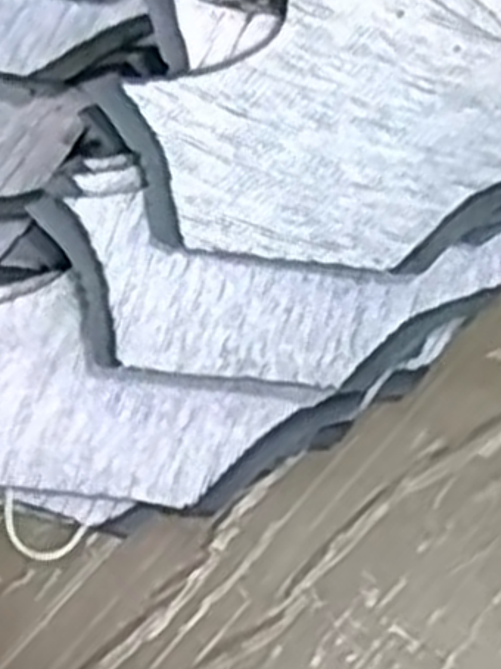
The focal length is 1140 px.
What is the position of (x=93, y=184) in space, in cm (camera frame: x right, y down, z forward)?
(-4.6, -4.4, 33.4)

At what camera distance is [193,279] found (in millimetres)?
337

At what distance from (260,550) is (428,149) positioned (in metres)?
0.131

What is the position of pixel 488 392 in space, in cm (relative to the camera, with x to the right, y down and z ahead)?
(7.5, 1.8, 36.5)

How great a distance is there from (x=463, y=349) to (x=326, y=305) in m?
0.057

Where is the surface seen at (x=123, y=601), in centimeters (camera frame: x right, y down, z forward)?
(-3.7, 7.8, 33.1)

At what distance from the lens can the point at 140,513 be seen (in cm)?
33.6

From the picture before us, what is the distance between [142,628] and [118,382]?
7.2 cm

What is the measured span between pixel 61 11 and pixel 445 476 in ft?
0.621

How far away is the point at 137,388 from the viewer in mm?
340

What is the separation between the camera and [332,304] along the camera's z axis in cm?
34.0

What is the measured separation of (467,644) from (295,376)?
9.3cm

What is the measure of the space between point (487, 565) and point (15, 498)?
14.2cm

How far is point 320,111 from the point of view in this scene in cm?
34.8

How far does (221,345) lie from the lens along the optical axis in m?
0.333

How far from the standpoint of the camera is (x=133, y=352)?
1.079 ft

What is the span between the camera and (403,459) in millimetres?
355

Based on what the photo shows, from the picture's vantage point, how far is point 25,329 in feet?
1.107
